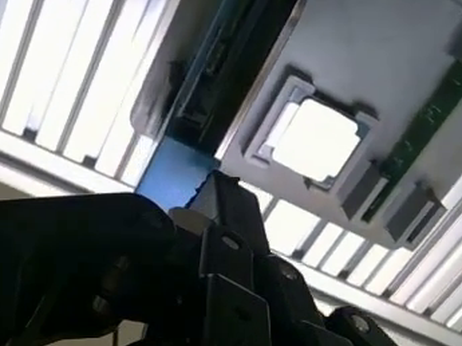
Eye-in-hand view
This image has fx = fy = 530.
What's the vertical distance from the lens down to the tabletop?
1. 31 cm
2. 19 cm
1
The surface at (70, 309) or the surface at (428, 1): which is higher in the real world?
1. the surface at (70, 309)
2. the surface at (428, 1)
1
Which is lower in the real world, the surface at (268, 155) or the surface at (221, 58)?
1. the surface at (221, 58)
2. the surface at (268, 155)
2
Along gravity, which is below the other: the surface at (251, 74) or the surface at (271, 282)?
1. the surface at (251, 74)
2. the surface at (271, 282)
1
